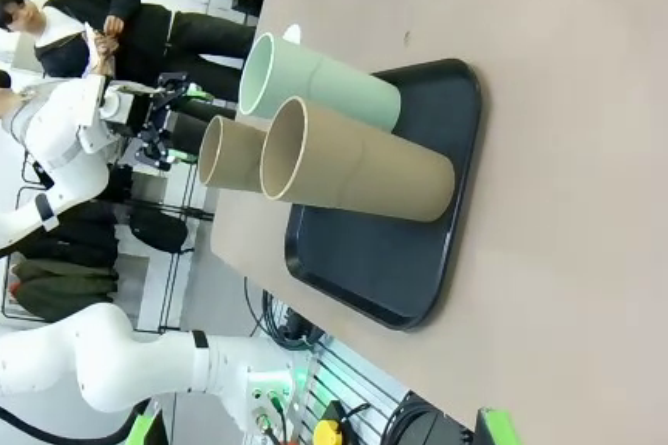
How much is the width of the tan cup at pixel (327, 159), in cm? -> 7.2
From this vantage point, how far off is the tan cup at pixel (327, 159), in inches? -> 16.6
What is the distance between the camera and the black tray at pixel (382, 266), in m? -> 0.579
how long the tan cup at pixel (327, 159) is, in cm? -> 17.1
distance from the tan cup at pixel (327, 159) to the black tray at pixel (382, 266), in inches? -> 7.4
